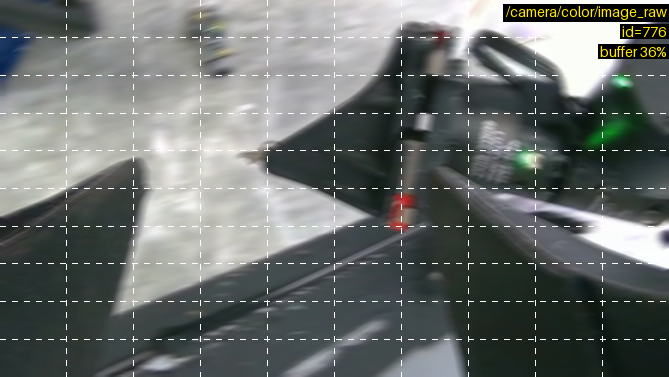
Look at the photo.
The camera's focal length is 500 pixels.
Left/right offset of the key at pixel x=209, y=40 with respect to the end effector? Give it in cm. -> Left 8.0 centimetres
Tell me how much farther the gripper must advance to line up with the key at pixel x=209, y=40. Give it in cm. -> 24.3 centimetres
